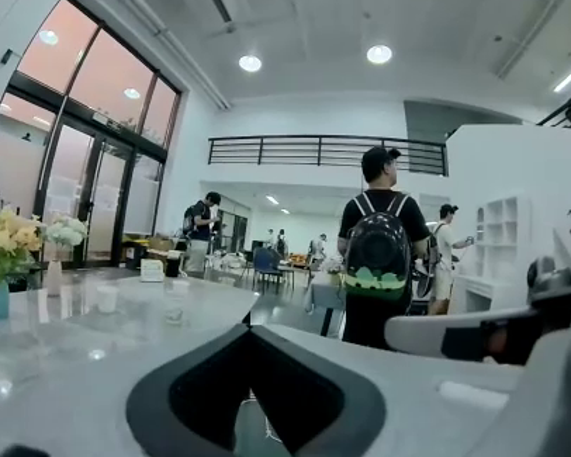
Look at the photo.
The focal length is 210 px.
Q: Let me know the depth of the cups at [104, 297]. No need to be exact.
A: The depth is 51 cm.
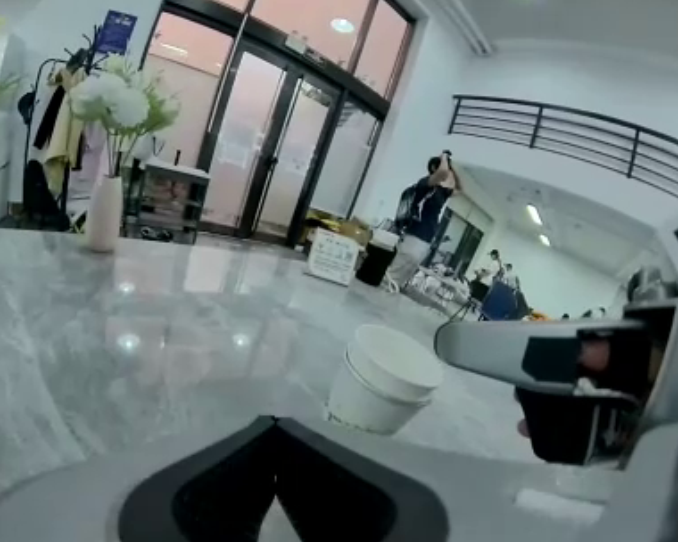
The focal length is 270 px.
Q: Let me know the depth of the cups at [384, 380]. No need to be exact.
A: The depth is 17 cm.
